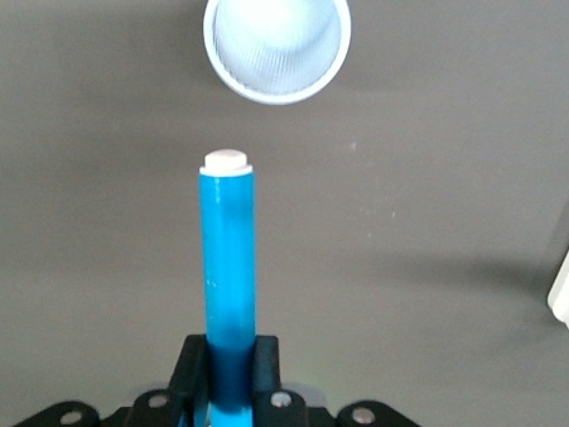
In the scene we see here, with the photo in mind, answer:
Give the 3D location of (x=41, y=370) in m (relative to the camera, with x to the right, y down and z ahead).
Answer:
(-0.335, 0.217, 0.655)

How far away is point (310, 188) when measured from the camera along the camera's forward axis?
0.47m

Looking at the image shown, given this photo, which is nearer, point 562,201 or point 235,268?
point 235,268

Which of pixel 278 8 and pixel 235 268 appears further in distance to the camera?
pixel 278 8

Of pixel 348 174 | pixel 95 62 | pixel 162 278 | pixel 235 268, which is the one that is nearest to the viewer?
pixel 235 268

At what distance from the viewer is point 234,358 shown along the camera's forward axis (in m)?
0.15

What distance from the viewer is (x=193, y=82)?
0.42 m

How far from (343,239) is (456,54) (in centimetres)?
20.5

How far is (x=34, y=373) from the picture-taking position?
0.66 m

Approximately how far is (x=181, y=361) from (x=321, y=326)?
0.45 m

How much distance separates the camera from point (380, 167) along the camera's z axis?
1.504 ft

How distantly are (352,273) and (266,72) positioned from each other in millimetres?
262

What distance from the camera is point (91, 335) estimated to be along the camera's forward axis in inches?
23.97

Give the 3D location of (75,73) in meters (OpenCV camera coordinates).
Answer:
(-0.184, -0.123, 0.414)

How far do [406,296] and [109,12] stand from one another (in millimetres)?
411

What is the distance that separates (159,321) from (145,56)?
1.065 ft

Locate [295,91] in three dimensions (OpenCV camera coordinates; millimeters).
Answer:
(7, -80, 321)

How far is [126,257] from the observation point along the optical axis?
0.53m

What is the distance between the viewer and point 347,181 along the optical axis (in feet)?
1.53

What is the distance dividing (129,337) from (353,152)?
0.37 m

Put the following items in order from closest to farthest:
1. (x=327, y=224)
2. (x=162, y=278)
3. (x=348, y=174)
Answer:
(x=348, y=174) → (x=327, y=224) → (x=162, y=278)

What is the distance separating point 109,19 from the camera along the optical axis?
15.22 inches

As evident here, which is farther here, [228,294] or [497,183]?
[497,183]
